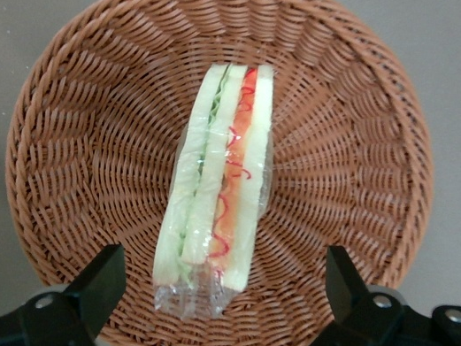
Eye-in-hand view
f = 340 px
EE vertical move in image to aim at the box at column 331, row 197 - Not in frame.
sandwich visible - Yes.
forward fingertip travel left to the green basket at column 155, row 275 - No green basket in view.
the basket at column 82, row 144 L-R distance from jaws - Left: 0.122 m.
